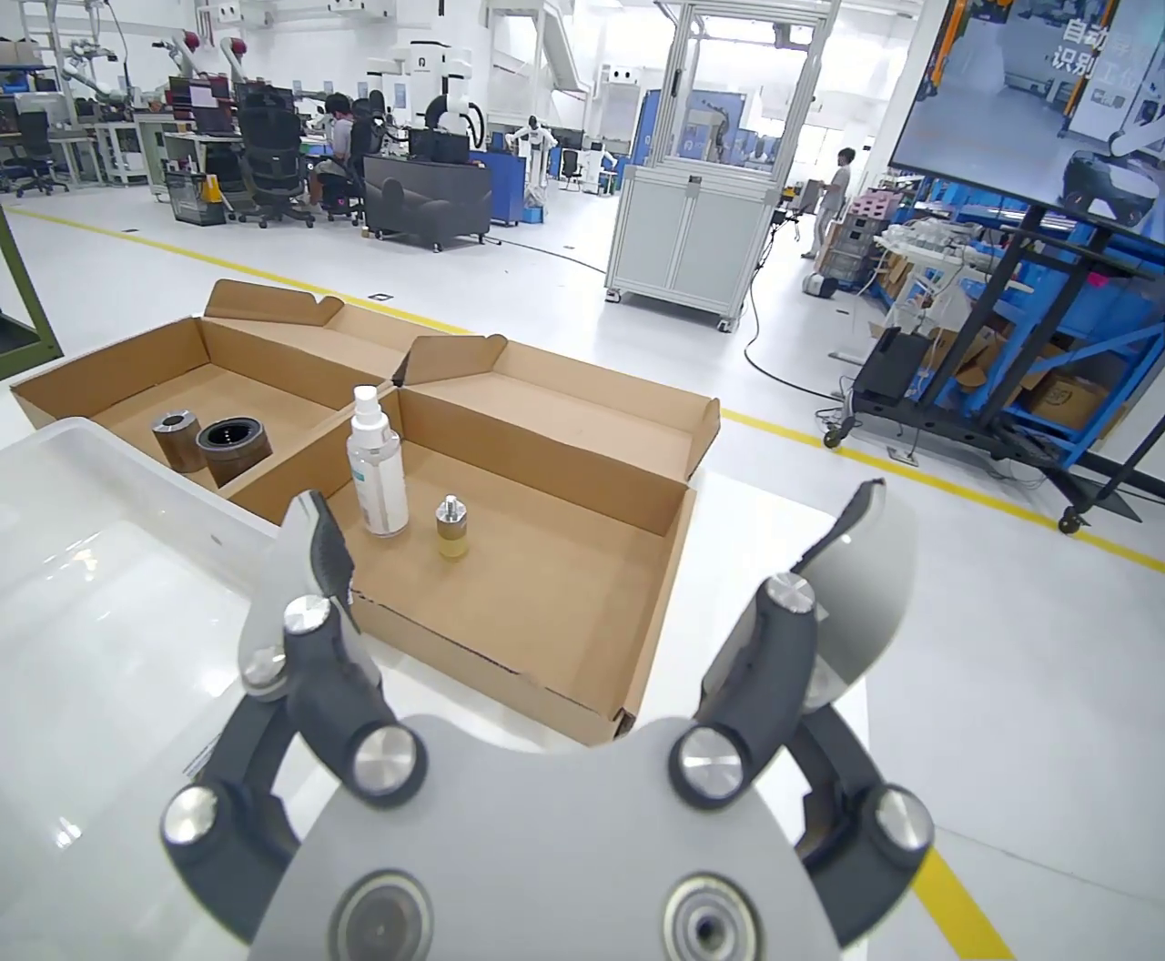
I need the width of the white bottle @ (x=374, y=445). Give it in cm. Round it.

4 cm

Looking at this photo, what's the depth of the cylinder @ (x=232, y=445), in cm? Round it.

35 cm

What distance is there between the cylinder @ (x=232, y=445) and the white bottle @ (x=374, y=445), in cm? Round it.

13 cm

